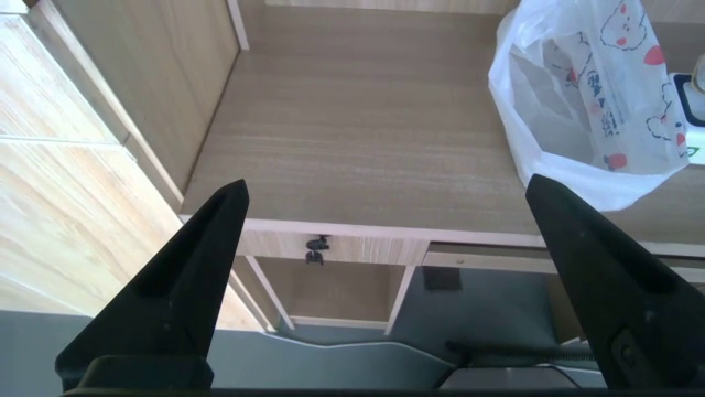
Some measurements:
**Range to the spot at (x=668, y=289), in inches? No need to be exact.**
3 in

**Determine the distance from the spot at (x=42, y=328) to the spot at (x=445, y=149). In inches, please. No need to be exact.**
49 in

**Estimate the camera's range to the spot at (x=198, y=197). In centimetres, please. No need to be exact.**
45 cm

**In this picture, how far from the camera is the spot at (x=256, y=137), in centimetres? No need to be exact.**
50 cm

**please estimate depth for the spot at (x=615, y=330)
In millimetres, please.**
86 mm

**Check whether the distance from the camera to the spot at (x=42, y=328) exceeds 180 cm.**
nope

